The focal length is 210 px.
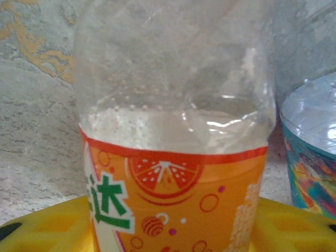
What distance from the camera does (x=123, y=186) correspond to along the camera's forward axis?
47mm

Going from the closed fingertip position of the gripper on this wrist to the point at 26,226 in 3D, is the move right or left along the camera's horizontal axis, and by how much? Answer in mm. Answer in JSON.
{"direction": "left", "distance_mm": 45}

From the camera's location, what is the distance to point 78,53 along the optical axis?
7.6cm

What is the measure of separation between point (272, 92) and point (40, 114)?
101 mm

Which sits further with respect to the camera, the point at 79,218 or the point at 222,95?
the point at 222,95

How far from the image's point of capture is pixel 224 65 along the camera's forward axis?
3.36 inches

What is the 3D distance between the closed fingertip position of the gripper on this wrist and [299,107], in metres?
0.075

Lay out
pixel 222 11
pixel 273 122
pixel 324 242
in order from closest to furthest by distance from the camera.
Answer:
pixel 324 242 < pixel 222 11 < pixel 273 122

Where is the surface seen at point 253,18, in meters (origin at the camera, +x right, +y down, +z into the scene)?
(0.033, -0.043, 0.081)

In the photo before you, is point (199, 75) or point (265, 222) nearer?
point (265, 222)

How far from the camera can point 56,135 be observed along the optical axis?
0.285ft

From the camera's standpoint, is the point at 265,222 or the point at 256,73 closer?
the point at 265,222

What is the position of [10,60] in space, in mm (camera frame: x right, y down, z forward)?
(-58, -24, 74)

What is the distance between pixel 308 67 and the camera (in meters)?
0.094

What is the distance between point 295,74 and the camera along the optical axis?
0.094 meters

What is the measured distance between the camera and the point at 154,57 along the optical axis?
0.266 ft

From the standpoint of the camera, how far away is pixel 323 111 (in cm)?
10.0

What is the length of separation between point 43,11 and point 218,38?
0.209 ft

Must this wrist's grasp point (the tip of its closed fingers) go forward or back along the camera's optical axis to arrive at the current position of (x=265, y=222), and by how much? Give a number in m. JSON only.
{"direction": "back", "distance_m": 0.029}

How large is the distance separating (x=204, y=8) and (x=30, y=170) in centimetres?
10.0

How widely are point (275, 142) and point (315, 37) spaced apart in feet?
0.168

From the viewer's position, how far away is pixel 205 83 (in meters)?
0.085

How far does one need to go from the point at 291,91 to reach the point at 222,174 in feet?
0.242

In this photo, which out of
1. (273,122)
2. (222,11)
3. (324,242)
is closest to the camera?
(324,242)

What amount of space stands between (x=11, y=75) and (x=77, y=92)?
23mm

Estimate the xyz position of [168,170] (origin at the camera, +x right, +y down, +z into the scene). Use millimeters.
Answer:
(0, 10, 45)

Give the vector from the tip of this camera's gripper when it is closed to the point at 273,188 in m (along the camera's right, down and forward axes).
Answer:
(0.059, 0.001, 0.027)
